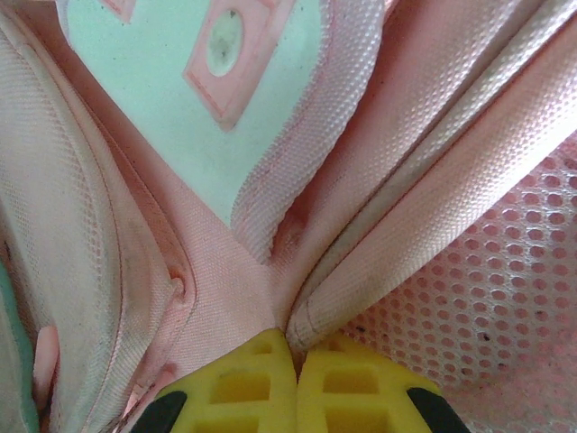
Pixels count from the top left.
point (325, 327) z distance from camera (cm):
7.6
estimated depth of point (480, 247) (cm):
7.8
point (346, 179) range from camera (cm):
7.2
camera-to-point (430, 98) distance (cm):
6.3
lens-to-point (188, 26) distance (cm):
8.5
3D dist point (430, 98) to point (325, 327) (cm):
5.0
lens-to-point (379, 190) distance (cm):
7.0
